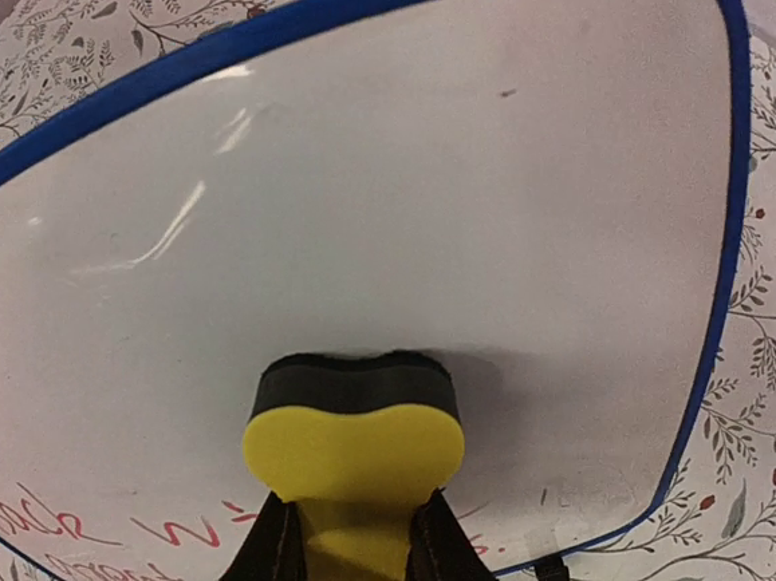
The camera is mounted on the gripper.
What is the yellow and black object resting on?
It is on a white board with a blue edge.
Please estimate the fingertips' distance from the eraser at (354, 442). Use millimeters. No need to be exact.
31 mm
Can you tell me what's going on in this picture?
A gripper's dark fingers are around a yellow and black eraser on a whiteboard. Some red handwriting is partly visible near the bottom, and a decorated surface shows around the edges of the board.
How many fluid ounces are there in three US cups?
Three US cups hold 24 US fluid ounces.
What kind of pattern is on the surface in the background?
Leafy sprigs and branches
